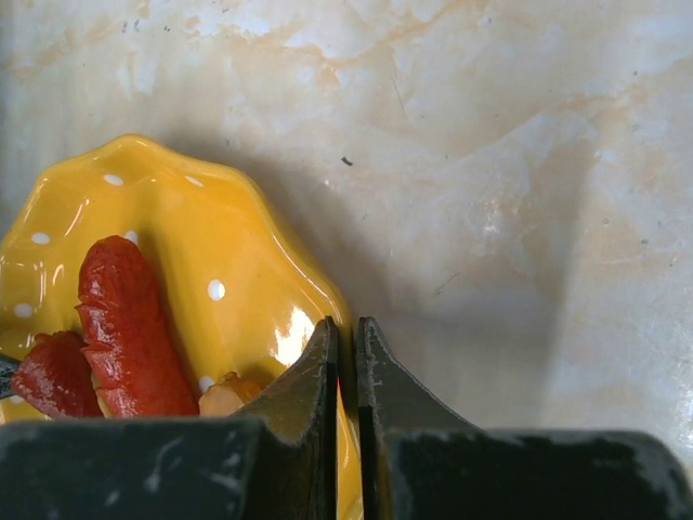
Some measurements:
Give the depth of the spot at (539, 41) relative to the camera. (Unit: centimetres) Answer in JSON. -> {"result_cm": 12.6}
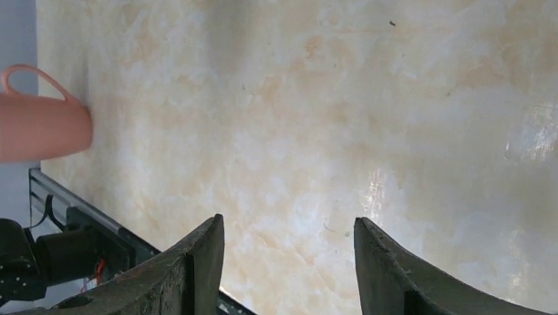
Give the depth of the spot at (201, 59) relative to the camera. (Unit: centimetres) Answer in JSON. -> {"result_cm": 34.5}
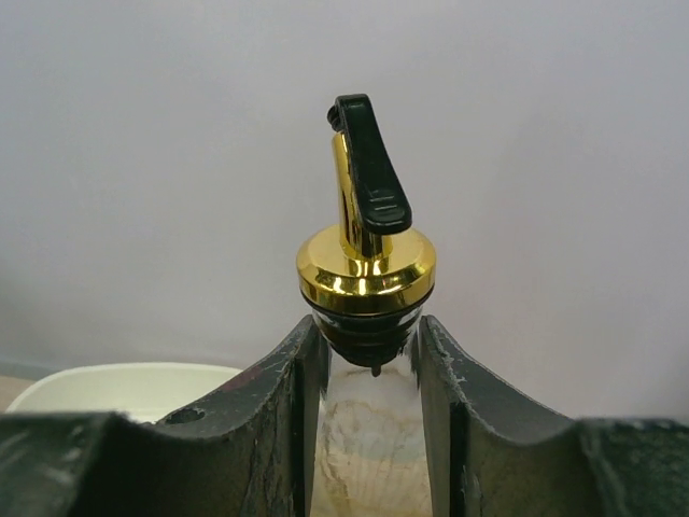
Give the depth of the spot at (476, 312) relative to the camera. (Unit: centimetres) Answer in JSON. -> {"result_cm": 53.2}
